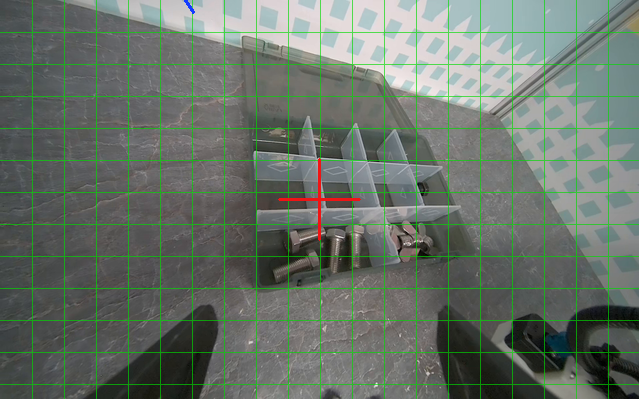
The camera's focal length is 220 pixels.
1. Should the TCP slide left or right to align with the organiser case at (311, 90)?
left
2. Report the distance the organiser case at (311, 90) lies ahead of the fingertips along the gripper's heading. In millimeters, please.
386 millimetres
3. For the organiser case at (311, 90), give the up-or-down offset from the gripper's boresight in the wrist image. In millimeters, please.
up by 62 millimetres
